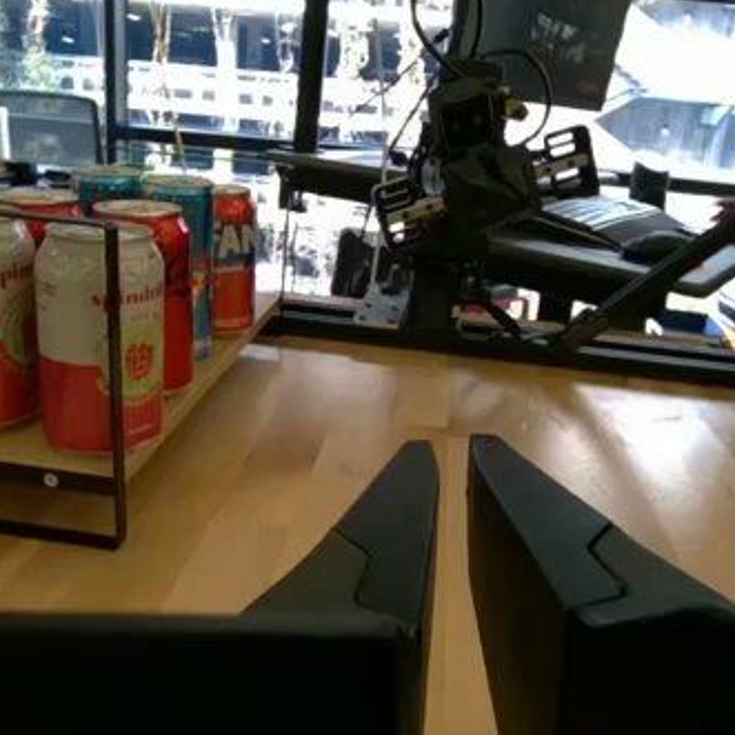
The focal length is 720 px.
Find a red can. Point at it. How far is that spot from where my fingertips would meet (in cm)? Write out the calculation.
Where the fingertips would meet: at (434, 468), depth ≈ 11.0 cm
Red can: at (236, 214), depth ≈ 57.5 cm
Ahead = object depth − fingertip depth = 57.5 − 11.0 = 46.5 cm
Right of the fingertips ≈ -11.6 cm
Down from the fingertips ≈ -12.2 cm
Distance = √(ahead² + right² + down²) = √(46.5² + (-11.6)² + (-12.2)²) = 49.5 cm
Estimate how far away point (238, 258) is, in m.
0.59
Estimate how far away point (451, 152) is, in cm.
58.4
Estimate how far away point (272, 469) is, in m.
0.49
